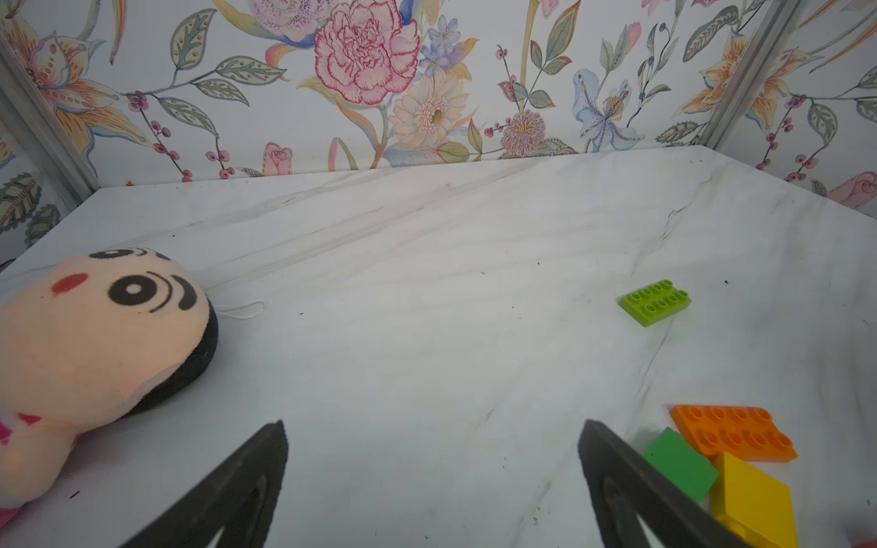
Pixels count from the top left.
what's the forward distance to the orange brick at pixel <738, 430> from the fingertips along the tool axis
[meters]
0.078 m

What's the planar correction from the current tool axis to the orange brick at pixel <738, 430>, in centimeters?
20.8 cm right and 10.1 cm down

